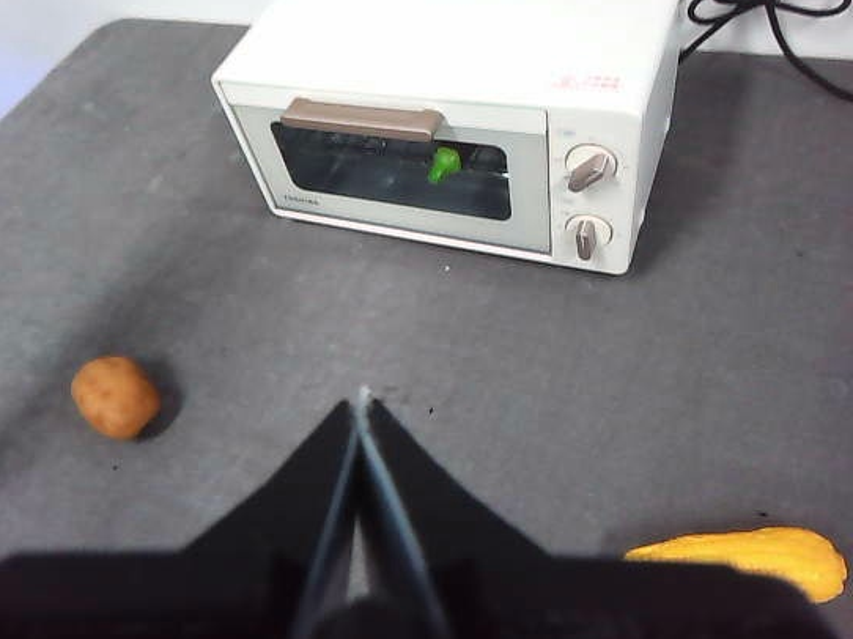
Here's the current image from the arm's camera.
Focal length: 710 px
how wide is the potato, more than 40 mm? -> Yes
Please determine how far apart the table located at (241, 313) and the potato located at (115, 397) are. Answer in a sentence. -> distance from the table to the potato is roughly 148 mm
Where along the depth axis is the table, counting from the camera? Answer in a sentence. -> From where the picture was taken, the table is about 704 mm away.
